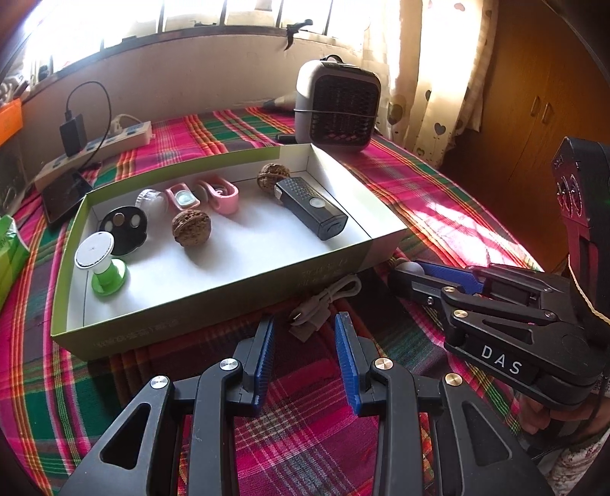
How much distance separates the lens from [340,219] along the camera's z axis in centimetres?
17.5

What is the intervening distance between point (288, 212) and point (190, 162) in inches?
4.05

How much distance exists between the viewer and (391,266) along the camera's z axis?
0.179 meters

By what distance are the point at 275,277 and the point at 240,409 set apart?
0.069 metres

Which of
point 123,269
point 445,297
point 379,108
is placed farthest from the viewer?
point 379,108

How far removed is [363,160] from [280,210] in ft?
0.599

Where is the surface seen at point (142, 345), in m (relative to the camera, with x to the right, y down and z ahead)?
(-0.093, 0.049, 0.105)

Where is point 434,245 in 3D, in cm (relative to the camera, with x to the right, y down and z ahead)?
(12.9, -1.4, 20.7)

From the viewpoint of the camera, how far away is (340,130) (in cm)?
27.9

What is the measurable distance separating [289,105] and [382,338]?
476 millimetres

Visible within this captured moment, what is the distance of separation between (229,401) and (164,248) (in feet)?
0.445

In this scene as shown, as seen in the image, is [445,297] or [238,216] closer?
[445,297]

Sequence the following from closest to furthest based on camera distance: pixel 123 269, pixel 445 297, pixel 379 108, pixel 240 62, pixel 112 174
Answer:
pixel 445 297, pixel 123 269, pixel 112 174, pixel 240 62, pixel 379 108

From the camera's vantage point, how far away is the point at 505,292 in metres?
0.114

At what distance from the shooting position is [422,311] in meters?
0.155

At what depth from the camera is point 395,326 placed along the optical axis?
0.475 feet

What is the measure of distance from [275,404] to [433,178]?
1.234 ft

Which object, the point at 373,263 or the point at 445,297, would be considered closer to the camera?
the point at 445,297

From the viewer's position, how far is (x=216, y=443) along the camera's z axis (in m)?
0.043

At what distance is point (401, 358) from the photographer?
0.129 m

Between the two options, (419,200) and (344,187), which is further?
(419,200)

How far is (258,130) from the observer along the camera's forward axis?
13.75 inches

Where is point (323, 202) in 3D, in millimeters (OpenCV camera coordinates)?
(15, -45, 182)
